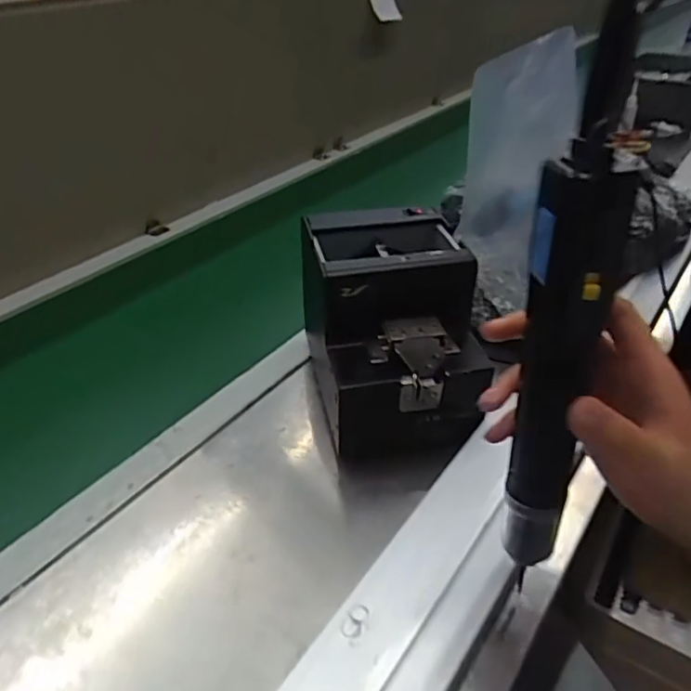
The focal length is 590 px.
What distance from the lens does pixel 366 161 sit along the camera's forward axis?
109.6cm

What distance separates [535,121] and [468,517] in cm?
43.2

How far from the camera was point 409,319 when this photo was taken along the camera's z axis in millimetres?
481

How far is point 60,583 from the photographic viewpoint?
40.8 centimetres

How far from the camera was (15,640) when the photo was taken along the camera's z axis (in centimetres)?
37.6

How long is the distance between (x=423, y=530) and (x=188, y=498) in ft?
0.607

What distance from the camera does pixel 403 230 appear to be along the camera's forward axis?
538 millimetres

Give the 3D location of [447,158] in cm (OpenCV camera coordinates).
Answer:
(18.4, -33.9, 107.1)

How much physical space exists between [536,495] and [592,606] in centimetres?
62.5

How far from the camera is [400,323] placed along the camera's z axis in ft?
1.555

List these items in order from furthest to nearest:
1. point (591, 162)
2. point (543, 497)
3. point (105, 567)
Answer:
point (105, 567)
point (543, 497)
point (591, 162)

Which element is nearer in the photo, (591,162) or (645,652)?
(591,162)

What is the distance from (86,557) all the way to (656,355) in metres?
0.392

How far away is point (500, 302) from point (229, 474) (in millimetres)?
315

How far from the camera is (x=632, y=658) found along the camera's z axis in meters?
0.843

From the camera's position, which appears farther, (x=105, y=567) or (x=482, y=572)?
(x=105, y=567)

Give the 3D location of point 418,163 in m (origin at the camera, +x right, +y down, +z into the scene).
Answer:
(0.132, -0.330, 1.074)

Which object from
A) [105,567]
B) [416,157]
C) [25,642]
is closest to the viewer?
[25,642]

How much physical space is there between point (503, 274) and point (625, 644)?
0.588m

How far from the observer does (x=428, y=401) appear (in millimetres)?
469

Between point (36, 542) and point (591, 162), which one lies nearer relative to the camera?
point (591, 162)

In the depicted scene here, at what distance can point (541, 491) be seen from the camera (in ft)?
1.085

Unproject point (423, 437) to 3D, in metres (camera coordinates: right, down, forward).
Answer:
(0.065, 0.078, 0.498)
